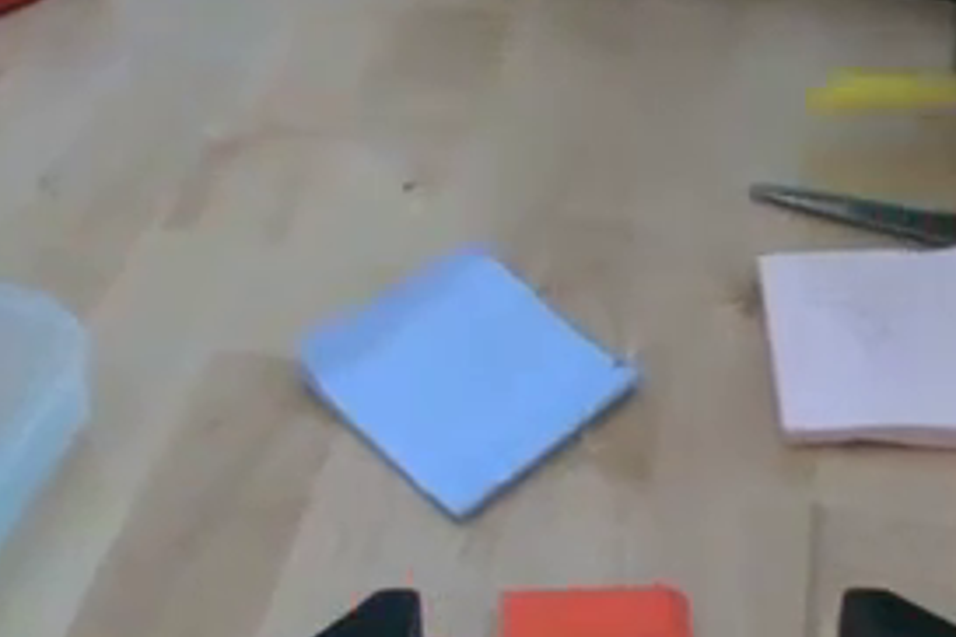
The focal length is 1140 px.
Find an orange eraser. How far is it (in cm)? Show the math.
Position in the image: (590, 628)
Endpoints: (501, 630), (687, 626)
Size in pixels = sqrt((687 - 501)^2 + (630 - 626)^2) = 186 px
Physical size ≈ 4.8 cm
Distance = focal length * physical size / size in pixels = 1140 * 4.8 / 186 = 29.4 cm
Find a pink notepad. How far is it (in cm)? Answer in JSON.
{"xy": [887, 316], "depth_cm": 35.8}
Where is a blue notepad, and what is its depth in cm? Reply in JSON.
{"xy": [460, 372], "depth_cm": 34.7}
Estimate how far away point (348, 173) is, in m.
0.42
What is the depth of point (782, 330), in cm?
35.8
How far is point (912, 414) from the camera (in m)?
0.34
